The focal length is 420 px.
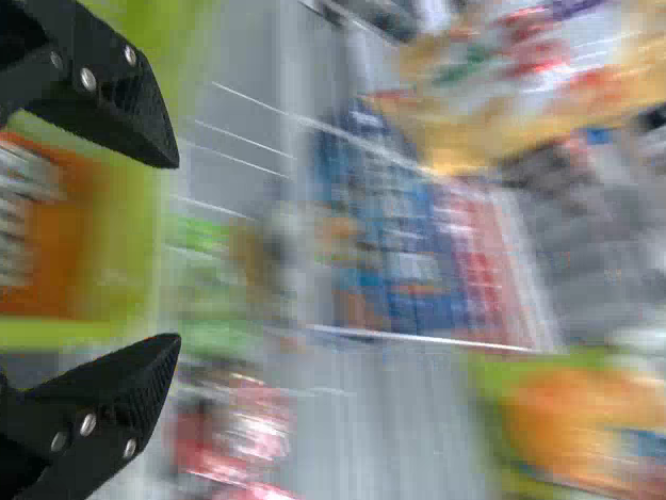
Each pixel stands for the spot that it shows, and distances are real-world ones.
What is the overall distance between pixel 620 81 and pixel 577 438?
11.03 inches

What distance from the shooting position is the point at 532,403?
27.8 centimetres

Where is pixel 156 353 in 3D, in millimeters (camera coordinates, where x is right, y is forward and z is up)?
(-67, 158, -39)

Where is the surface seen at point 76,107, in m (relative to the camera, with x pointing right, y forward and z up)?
(-0.068, 0.111, 0.038)

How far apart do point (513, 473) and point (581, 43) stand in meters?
0.339

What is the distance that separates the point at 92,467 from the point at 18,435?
0.027m

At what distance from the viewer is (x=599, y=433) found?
0.251 meters

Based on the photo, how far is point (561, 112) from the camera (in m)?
0.354

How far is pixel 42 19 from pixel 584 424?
0.318m

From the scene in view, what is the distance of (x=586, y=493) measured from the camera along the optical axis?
0.244 m

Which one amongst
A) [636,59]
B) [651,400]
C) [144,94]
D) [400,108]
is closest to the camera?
[144,94]

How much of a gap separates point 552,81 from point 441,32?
13.5cm

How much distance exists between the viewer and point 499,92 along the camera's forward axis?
0.371 m

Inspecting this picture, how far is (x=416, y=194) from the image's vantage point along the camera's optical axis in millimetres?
424

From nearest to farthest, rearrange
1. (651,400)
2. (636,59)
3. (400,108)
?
(651,400) < (636,59) < (400,108)

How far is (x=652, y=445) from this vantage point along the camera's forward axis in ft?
0.789

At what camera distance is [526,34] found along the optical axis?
363 mm

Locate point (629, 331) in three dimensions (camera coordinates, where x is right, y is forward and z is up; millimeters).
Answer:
(210, 294, -58)

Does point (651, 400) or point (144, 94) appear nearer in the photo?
point (144, 94)

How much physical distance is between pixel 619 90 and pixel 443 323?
0.247 m

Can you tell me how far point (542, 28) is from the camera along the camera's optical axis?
35.6 centimetres

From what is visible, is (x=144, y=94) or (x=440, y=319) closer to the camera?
(x=144, y=94)
